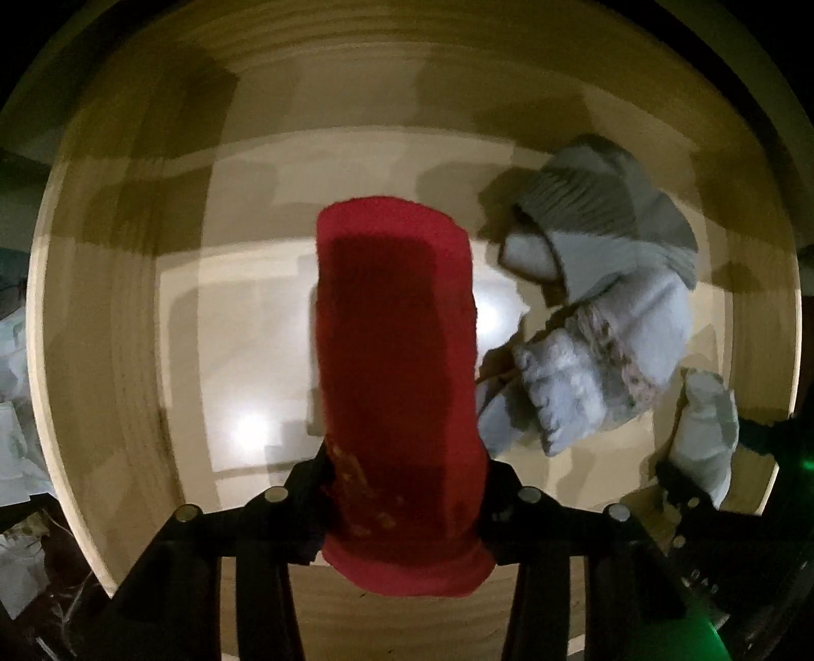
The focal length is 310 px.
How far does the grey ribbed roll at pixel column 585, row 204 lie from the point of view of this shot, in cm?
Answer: Maybe 9.6 centimetres.
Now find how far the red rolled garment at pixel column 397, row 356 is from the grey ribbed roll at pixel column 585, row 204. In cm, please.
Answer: I'd say 9.4 centimetres.
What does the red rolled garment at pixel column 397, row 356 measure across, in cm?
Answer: Looks like 4.2 centimetres.
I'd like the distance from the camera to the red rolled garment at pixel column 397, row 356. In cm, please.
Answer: It's roughly 7.7 centimetres from the lens.
